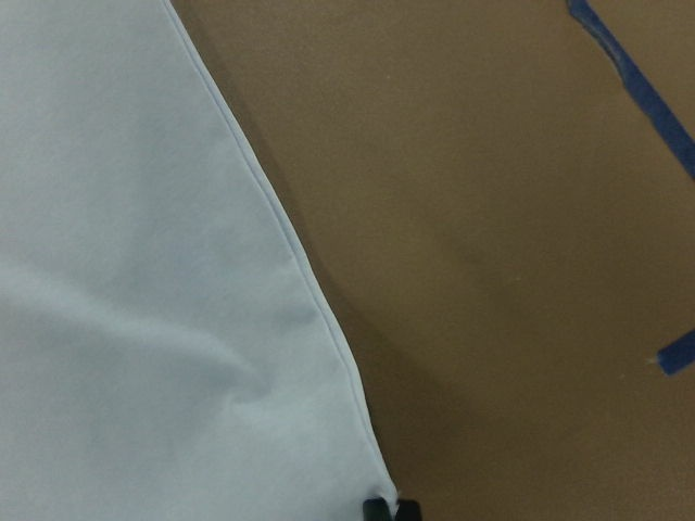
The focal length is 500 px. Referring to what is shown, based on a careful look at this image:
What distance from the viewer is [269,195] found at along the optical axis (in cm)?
21.6

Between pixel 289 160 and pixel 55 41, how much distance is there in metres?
0.127

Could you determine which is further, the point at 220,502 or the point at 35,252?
the point at 35,252

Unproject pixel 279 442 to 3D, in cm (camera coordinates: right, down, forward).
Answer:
(-2.7, 7.1, 19.5)

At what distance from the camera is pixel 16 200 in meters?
0.222

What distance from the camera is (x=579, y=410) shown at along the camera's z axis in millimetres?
195

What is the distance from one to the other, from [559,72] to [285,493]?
207mm

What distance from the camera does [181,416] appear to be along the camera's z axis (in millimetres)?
202

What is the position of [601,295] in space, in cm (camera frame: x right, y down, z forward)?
(10.1, 1.5, 20.1)

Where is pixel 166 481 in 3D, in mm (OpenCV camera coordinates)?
(-72, 88, 199)

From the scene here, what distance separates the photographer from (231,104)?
224mm

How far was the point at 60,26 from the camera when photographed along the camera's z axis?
0.772 feet

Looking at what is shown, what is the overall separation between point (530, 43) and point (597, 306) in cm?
11.7

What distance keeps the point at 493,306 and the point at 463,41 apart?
117 mm

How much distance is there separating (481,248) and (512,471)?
8.8 cm

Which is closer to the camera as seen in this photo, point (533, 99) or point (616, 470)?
point (616, 470)

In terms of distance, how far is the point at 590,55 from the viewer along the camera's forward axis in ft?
0.714

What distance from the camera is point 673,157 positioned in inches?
8.20

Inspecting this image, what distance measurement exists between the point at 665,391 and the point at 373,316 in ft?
0.383

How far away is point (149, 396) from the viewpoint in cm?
20.4
